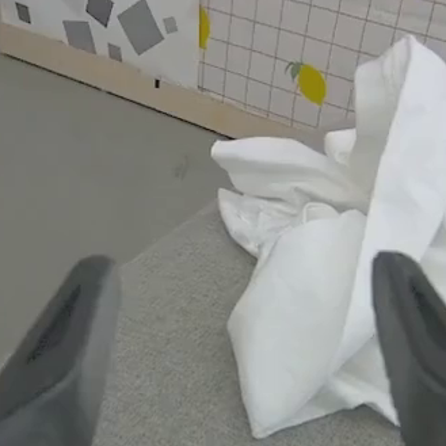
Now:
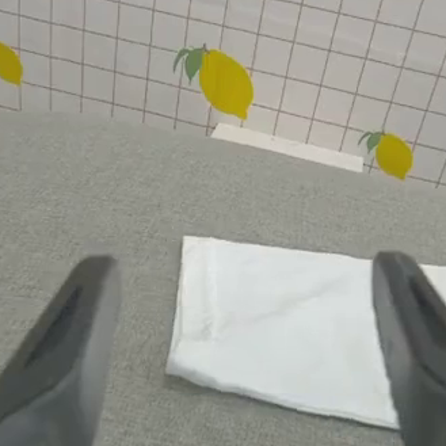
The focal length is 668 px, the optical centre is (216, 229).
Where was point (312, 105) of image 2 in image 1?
out of view
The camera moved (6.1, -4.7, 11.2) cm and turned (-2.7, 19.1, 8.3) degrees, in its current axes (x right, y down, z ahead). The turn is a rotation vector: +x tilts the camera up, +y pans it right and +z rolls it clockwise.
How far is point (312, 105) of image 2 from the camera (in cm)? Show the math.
In image 1: out of view, so can't triangulate
Estimated depth ≈ 94.0 cm
